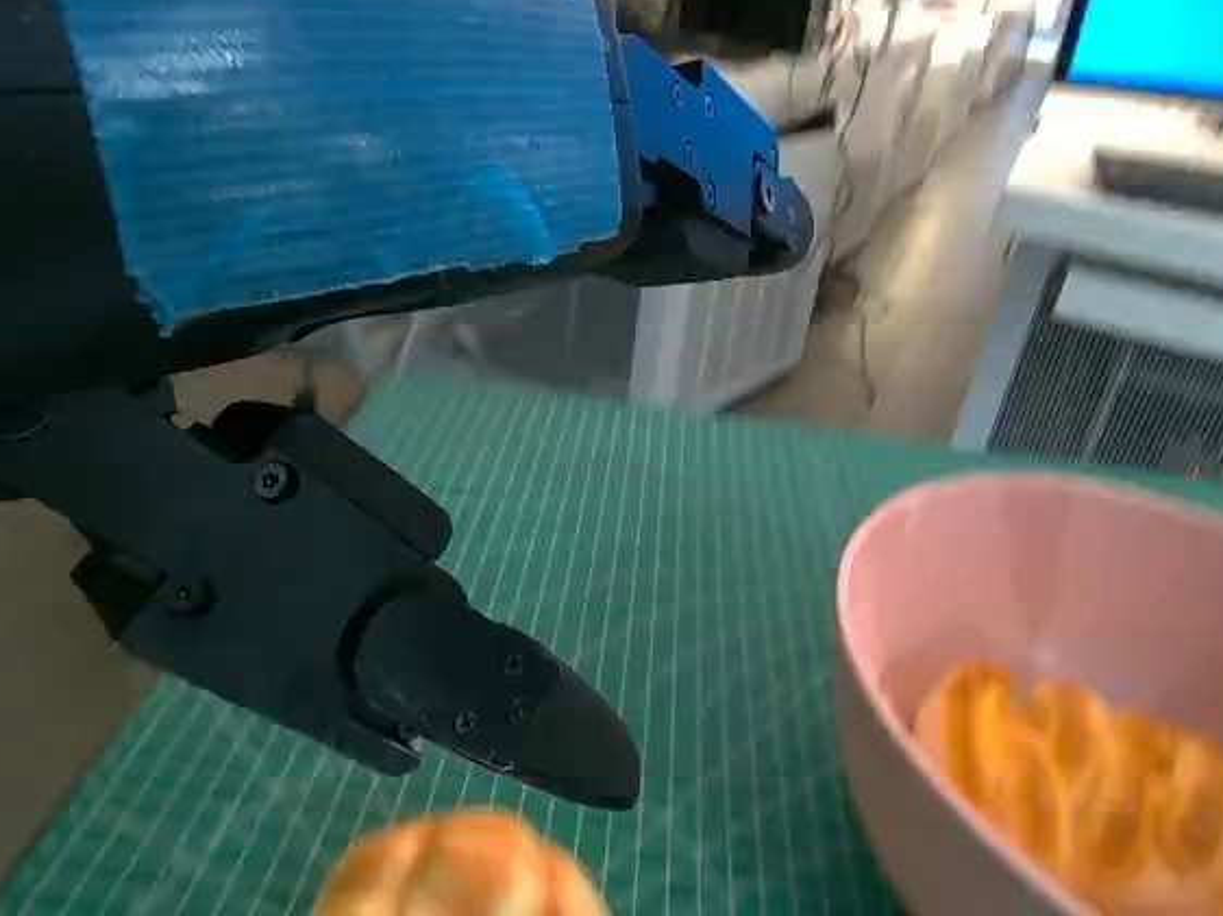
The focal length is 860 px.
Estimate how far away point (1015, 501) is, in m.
0.30
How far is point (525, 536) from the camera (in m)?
0.39
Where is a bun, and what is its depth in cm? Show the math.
Pixel: (458, 871)
Edges: (336, 862), (577, 862)
Apparent span = 577 - 336 = 241 px
Real span: about 6.1 cm
Depth = focal length * real span / apparent span = 860 * 6.1 / 241 = 21.8 cm
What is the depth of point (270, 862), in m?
0.24
